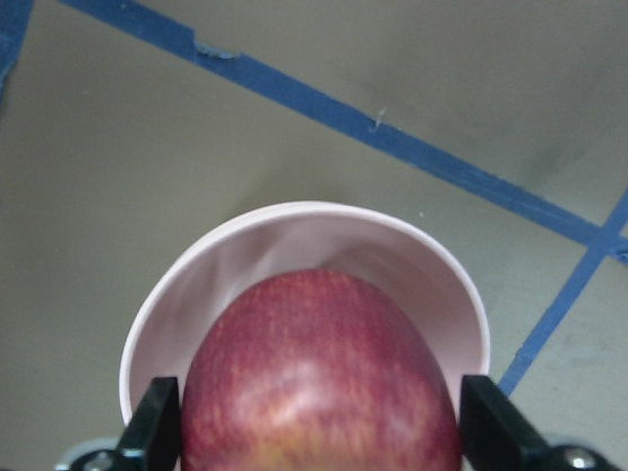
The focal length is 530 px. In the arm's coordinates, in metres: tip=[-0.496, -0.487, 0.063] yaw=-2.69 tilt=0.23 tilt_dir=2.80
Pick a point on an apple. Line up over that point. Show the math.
Apple: pixel (321, 396)
Spot straight below the gripper: (317, 398)
Offset right in the picture ≈ -0.005 m
Offset up in the picture ≈ 0.021 m
Picture right, in the arm's axes = (cos(yaw), sin(yaw)) = (cos(-2.69), sin(-2.69)) = (-0.900, -0.436)
Picture up, in the arm's axes = (-sin(yaw), cos(yaw)) = (0.436, -0.900)
Move = offset right · picture right + offset up · picture up = -0.005 · (-0.900, -0.436) + 0.021 · (0.436, -0.900) = (0.014, -0.017) m
Target = tip + move = (-0.496, -0.487) + (0.014, -0.017) = (-0.482, -0.504) m
Distance to move = √(0.014² + (-0.017)²) = 0.022 m
Lined up before the move (within 0.02 m)? 0.022 ≥ 0.02, so no
